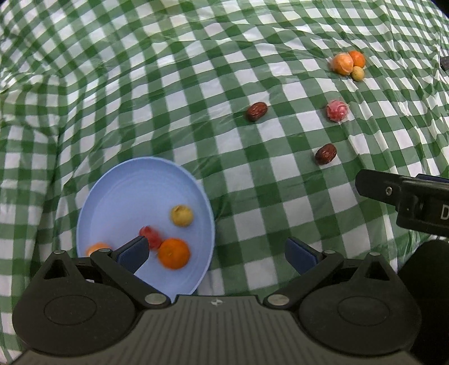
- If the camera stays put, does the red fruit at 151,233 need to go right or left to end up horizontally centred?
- right
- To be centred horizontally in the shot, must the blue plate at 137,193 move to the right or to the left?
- right
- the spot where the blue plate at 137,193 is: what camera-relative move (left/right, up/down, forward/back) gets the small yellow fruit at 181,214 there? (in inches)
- left: 2.6 inches, then up: 0.9 inches, then forward: 1.2 inches
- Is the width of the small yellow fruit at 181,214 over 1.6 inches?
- no
